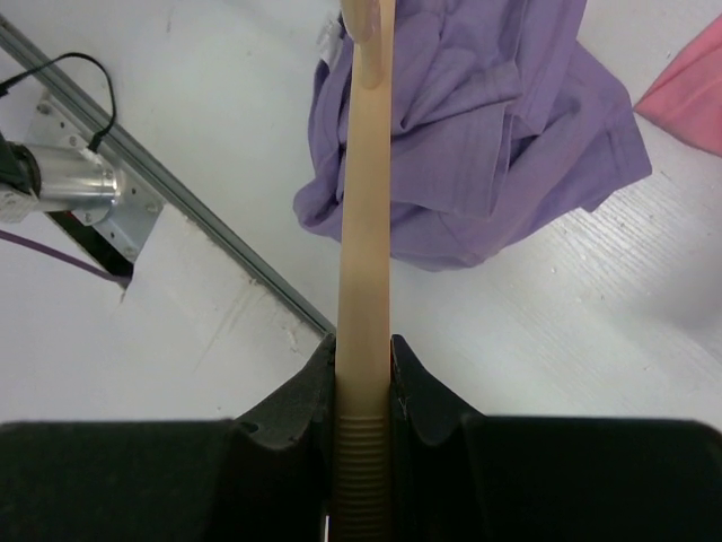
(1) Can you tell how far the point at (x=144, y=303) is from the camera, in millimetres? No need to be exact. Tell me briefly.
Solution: About 496 mm.
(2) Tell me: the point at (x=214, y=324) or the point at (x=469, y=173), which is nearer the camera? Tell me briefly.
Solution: The point at (x=469, y=173).
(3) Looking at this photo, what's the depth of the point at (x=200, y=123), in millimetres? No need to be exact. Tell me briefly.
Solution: About 439 mm.
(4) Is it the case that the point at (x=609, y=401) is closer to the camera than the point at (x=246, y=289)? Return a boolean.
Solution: true
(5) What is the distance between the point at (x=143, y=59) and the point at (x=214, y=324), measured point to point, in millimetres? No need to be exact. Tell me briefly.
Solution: Approximately 281 mm.
